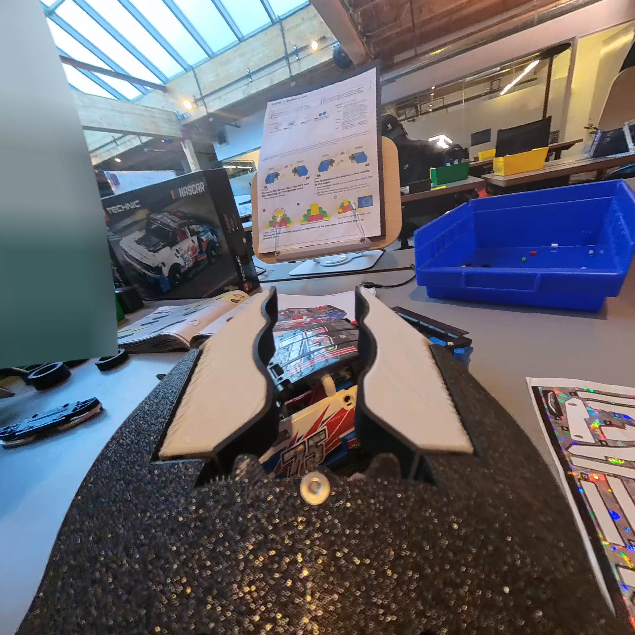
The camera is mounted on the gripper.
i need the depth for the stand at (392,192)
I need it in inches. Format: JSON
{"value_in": 21.3}

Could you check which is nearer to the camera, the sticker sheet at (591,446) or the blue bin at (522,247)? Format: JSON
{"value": "sticker sheet"}

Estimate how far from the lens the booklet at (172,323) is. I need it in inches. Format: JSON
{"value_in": 18.1}

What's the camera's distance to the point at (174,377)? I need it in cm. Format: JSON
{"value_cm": 8.1}

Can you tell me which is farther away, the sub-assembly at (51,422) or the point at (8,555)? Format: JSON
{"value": "sub-assembly at (51,422)"}

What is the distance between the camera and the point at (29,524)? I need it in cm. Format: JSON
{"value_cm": 20.1}

